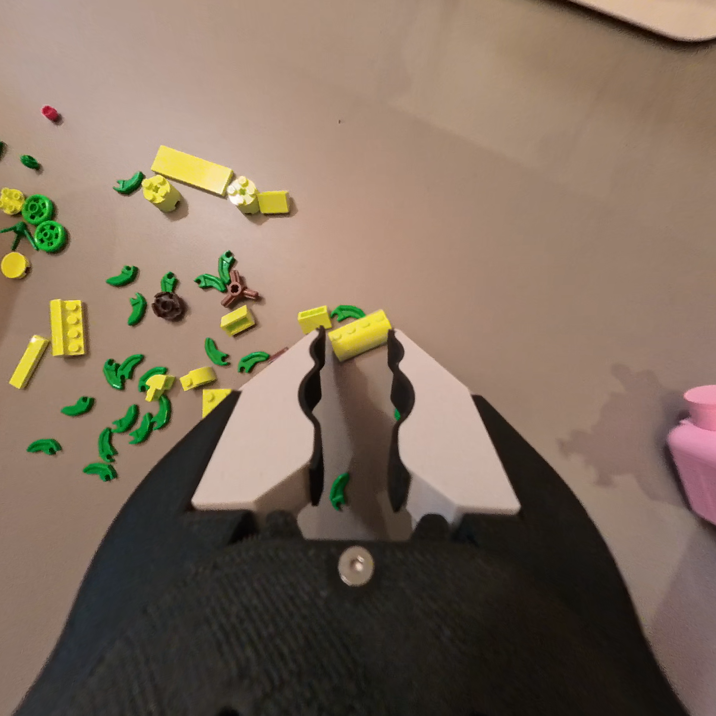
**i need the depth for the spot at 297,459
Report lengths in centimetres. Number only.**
7.2

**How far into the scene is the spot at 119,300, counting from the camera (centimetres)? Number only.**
17.8

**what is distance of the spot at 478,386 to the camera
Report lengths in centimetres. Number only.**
15.7

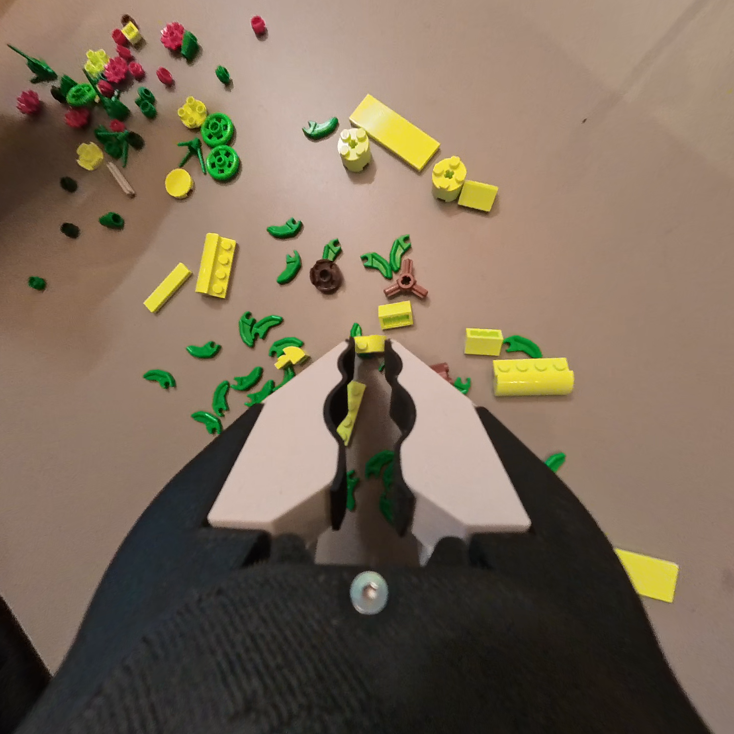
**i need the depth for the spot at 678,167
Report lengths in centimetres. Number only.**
14.6

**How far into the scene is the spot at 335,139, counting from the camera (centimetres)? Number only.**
17.4

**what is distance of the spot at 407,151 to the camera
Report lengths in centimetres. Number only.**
16.4

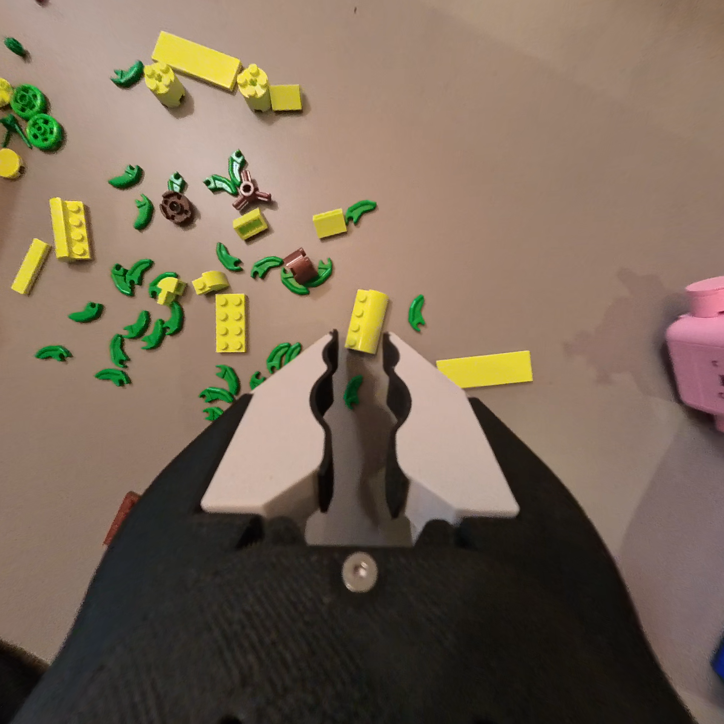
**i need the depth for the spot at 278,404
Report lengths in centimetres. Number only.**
9.0

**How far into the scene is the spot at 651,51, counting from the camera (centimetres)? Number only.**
15.6

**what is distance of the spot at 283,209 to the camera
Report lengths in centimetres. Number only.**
16.8

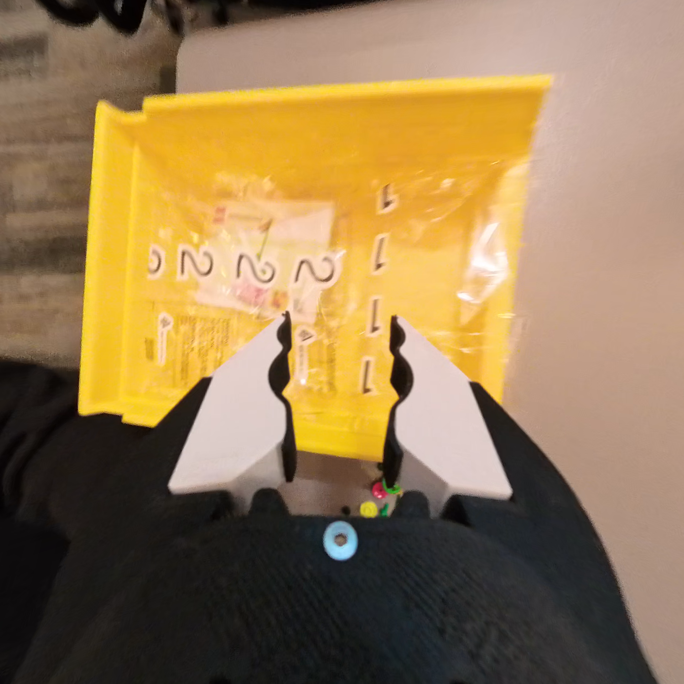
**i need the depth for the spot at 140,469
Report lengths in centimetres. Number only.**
6.5

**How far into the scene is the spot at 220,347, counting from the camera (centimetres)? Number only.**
29.8

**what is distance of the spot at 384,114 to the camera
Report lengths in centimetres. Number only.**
18.7

